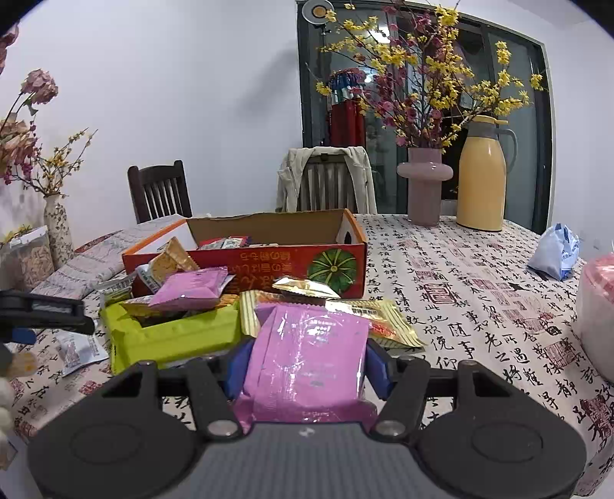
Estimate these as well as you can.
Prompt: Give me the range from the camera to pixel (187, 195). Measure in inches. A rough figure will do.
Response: approximately 52 inches

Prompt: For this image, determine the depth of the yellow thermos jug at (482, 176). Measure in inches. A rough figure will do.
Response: approximately 23 inches

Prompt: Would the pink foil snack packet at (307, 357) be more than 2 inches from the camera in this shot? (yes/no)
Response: yes

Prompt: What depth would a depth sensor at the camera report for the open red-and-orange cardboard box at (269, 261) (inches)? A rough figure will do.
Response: approximately 13 inches

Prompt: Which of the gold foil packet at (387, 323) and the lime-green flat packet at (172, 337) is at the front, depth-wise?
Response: the lime-green flat packet

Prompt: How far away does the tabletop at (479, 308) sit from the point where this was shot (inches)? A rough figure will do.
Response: approximately 12 inches

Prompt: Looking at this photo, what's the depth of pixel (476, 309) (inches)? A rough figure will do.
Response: approximately 12 inches

